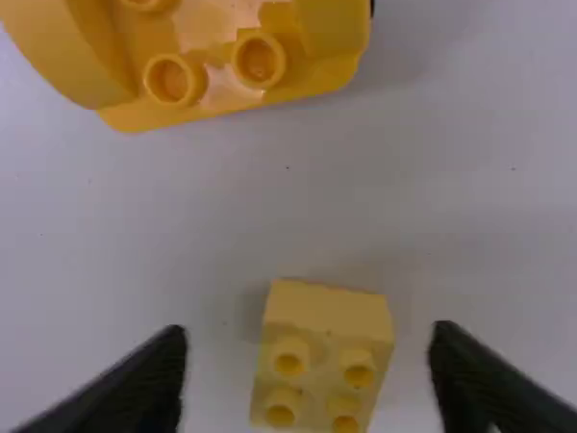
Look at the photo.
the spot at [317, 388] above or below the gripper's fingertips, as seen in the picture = below
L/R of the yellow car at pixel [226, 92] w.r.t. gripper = left
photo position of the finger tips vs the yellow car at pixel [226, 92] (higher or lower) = lower
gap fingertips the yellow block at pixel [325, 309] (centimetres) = 1.0
